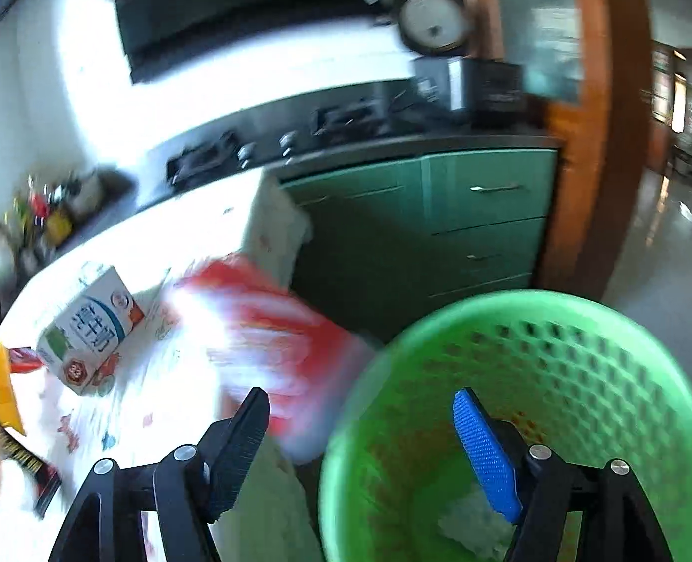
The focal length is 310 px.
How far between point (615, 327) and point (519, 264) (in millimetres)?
775

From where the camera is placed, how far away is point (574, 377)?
0.684 feet

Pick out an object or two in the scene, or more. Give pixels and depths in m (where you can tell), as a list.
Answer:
- crumpled white scrap [470,527]
- milk carton [91,327]
- green perforated basket [583,361]: 0.198 m

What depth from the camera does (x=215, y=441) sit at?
81 millimetres

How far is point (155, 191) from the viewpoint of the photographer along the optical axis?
0.72m

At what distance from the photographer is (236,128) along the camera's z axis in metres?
0.96

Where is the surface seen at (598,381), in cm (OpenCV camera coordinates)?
(22.0, 8.1, 18.9)

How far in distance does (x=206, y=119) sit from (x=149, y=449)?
44.32 inches

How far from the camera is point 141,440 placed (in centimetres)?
14.6

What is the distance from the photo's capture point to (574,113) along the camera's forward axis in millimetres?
544

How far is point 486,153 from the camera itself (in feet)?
2.06

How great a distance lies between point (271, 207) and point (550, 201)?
0.79m

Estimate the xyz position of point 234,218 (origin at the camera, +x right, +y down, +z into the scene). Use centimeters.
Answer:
(-14.4, -8.3, 37.2)

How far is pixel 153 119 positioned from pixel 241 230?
97.8 cm

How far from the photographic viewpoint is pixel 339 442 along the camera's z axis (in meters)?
0.15

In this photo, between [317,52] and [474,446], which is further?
[317,52]

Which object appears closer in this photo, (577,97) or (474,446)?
(474,446)
